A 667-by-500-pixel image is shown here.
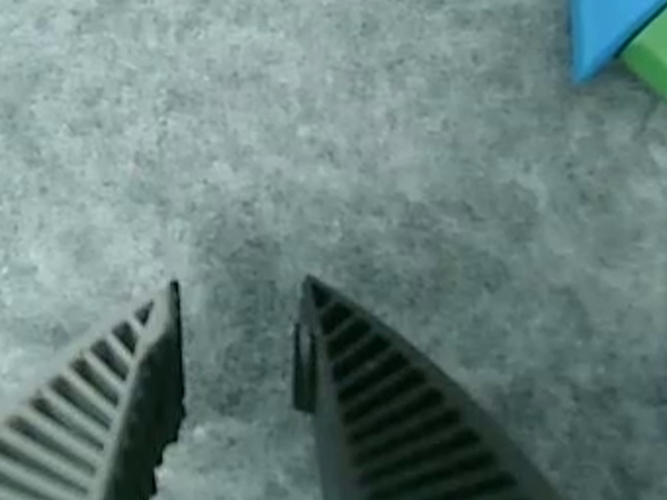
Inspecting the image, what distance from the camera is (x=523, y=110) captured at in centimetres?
15.7

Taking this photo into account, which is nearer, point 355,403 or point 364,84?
point 355,403

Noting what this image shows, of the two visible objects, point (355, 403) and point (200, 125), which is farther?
point (200, 125)

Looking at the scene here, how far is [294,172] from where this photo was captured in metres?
0.156

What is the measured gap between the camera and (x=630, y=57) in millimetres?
152

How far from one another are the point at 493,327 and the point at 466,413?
48mm

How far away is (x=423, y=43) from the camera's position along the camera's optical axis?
160 mm

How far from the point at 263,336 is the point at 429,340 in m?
0.028

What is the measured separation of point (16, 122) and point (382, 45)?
0.224 ft

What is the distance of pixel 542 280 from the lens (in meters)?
0.153

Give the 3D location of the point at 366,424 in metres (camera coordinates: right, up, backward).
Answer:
(0.004, -0.020, -0.104)

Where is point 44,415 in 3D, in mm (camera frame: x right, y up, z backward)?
(-34, -20, -104)

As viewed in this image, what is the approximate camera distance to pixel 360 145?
6.16 inches

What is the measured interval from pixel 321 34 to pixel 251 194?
3.2 cm

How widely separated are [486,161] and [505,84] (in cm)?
1.4

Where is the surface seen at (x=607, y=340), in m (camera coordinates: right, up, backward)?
(0.045, -0.015, -0.151)

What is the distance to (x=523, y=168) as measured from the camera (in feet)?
0.511

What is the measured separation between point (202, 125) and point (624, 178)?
0.243 ft

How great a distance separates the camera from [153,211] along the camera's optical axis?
0.509ft

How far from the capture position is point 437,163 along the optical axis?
0.156 metres
